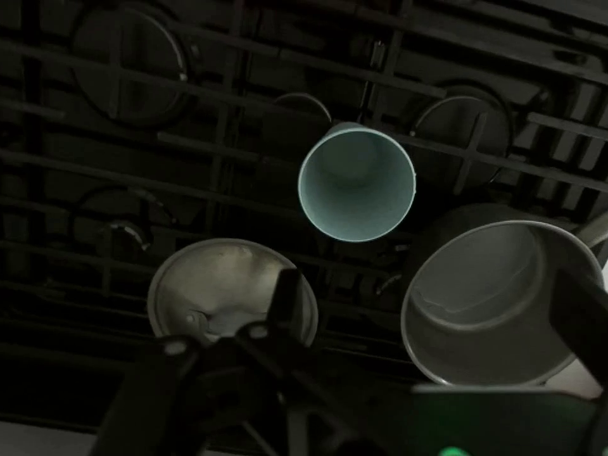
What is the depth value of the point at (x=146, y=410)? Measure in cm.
9 centimeters
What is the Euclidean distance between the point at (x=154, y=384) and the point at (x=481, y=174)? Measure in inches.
19 inches
